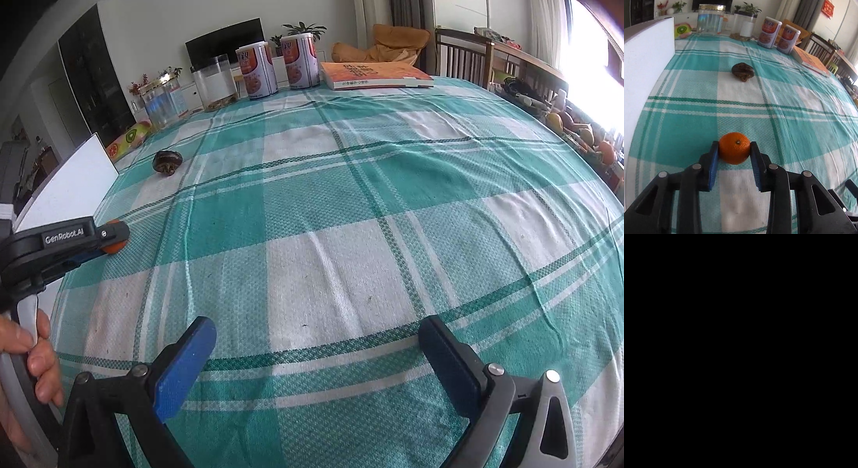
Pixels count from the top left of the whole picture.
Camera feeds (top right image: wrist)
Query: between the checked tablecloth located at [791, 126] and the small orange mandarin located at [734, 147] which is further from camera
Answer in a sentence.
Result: Seen from the camera, of the checked tablecloth located at [791, 126] and the small orange mandarin located at [734, 147] the further one is the checked tablecloth.
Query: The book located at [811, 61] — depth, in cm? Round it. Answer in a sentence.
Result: The z-distance from the camera to the book located at [811, 61] is 37 cm.
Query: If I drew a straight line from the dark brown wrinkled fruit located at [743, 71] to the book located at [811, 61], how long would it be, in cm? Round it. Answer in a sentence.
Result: Going straight from the dark brown wrinkled fruit located at [743, 71] to the book located at [811, 61] covers 40 cm.
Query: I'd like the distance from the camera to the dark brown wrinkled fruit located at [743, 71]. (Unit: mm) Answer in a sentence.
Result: From the lens, the dark brown wrinkled fruit located at [743, 71] is about 194 mm away.
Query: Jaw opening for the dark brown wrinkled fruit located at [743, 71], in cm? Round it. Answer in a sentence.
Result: The width of the dark brown wrinkled fruit located at [743, 71] is 4 cm.
